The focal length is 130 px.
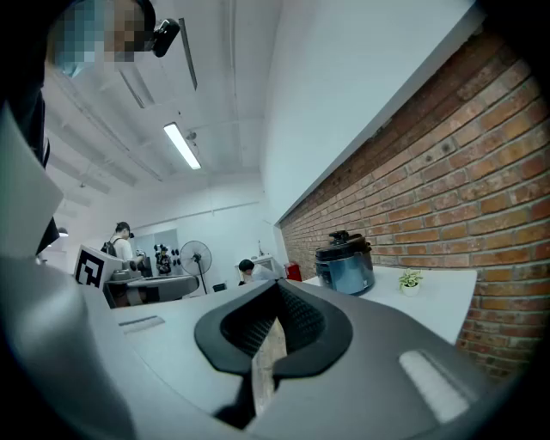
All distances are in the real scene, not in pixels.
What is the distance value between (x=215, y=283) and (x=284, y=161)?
305.4 cm

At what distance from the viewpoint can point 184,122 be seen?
160.9 centimetres

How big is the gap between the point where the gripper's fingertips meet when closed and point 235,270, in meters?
3.211

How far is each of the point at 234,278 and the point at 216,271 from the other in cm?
46.0

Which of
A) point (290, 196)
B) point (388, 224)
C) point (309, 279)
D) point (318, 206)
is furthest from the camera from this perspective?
point (290, 196)

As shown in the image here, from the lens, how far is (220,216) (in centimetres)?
313.5

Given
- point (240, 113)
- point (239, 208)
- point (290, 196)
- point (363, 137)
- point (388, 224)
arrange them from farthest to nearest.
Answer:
1. point (239, 208)
2. point (240, 113)
3. point (290, 196)
4. point (388, 224)
5. point (363, 137)

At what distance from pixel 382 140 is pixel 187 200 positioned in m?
3.887

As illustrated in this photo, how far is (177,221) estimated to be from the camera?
9.648 ft

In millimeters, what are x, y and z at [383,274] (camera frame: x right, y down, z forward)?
(549, 294, 520)

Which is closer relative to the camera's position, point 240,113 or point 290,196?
point 290,196

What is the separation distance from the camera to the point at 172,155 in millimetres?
2317

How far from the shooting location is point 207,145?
2.320m

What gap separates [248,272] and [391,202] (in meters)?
1.993

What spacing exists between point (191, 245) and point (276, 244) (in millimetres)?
2102

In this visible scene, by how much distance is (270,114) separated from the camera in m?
1.564

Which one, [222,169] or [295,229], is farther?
[222,169]

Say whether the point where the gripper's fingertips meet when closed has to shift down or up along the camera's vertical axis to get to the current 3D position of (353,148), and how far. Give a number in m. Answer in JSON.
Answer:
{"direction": "up", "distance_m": 0.421}

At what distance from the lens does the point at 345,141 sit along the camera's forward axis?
1.817 feet

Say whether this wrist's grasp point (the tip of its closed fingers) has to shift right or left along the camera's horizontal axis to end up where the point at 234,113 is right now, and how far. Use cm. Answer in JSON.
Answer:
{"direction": "left", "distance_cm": 70.2}

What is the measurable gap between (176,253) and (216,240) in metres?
1.203

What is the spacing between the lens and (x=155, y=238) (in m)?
2.783

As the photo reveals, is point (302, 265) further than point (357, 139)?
Yes

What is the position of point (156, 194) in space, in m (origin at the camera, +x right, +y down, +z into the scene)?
(-3.447, -0.647, 2.943)

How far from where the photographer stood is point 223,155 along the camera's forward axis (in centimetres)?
276.3

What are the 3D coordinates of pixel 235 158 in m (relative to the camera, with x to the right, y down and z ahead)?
(-1.028, -1.459, 2.999)

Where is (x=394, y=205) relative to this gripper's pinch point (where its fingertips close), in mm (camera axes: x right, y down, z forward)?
(584, -108, 396)
